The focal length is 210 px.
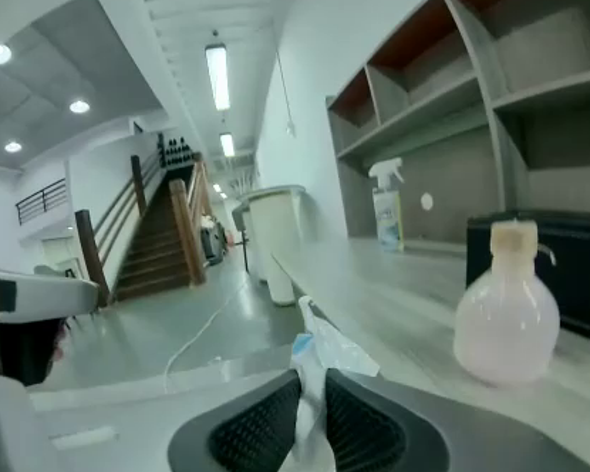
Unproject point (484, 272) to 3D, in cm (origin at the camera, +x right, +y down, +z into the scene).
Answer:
(20.9, 3.4, 18.5)

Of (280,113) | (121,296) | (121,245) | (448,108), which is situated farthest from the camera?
(121,245)

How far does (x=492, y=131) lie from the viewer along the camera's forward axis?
258mm

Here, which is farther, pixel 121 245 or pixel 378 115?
pixel 121 245

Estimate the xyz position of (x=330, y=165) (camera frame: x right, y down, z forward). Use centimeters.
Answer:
(20.3, -41.7, 124.6)

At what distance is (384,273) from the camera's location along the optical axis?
14.26 inches

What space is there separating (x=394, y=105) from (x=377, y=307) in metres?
0.590

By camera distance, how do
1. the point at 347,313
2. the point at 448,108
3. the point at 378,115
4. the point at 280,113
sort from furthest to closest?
the point at 280,113 → the point at 378,115 → the point at 448,108 → the point at 347,313

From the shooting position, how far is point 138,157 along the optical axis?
4045 mm

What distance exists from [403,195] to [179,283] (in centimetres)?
266.5

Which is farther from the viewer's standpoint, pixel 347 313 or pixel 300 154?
pixel 300 154

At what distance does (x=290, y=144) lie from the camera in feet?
6.445

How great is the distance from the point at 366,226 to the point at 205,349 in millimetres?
1023

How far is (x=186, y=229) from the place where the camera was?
7.933 feet

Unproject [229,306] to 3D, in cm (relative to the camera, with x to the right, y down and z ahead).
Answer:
(-52.5, 54.4, 161.5)

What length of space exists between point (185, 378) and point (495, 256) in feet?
3.574

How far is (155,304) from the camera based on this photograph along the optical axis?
6.451ft

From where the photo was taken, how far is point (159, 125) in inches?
248.66

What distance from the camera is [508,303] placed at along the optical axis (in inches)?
3.70

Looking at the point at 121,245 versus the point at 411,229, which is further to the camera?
the point at 121,245

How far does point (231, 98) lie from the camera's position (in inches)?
120.10

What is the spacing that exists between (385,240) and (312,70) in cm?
124.4

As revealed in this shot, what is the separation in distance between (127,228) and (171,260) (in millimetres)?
1390
